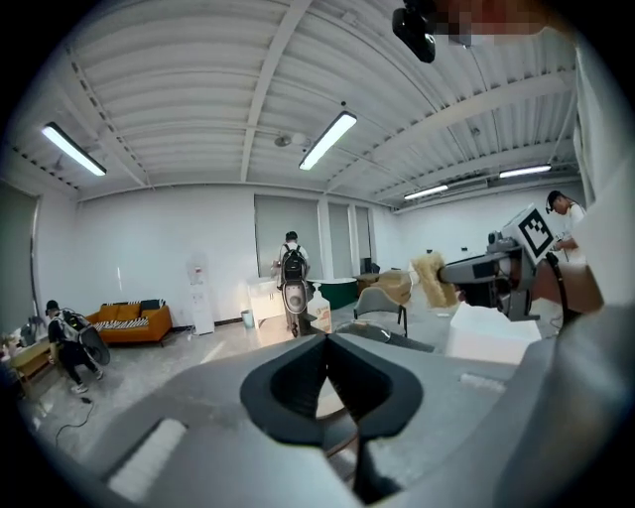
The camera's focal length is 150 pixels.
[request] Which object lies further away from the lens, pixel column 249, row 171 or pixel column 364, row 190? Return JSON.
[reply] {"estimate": "pixel column 364, row 190"}
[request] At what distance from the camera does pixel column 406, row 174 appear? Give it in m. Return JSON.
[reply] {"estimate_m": 2.68}
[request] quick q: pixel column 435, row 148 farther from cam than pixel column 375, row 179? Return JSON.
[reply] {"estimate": false}
